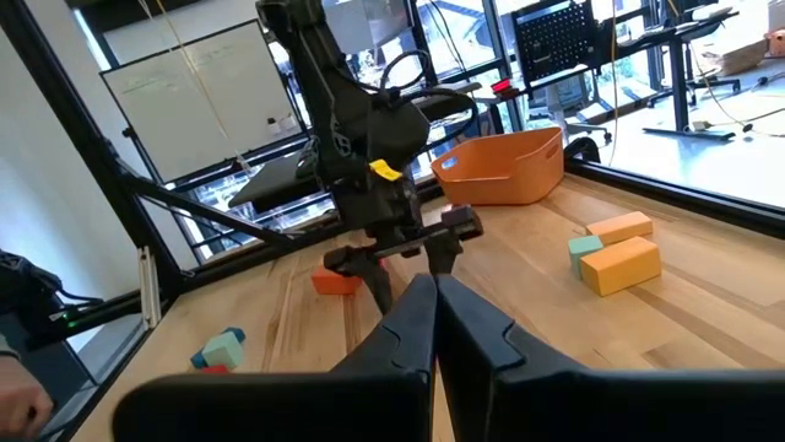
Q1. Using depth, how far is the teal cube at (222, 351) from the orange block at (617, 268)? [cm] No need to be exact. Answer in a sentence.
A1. They're about 41 centimeters apart.

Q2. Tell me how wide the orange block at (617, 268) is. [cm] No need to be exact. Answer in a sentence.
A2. That'd be about 4 centimeters.

